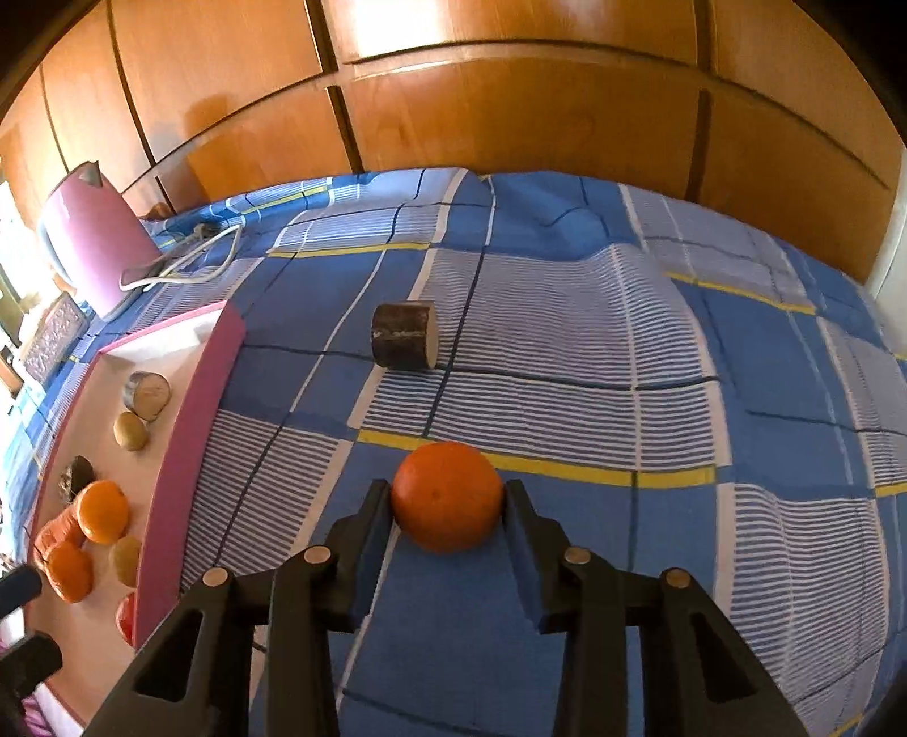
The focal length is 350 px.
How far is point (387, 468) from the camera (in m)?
0.148
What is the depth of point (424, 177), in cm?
29.4
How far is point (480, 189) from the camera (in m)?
0.269
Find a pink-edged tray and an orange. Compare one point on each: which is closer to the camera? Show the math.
Pink-edged tray: pixel (193, 349), depth ≈ 21.7 cm
Orange: pixel (448, 492), depth ≈ 10.4 cm
Depths: 10.4 < 21.7
Closer to the camera: orange
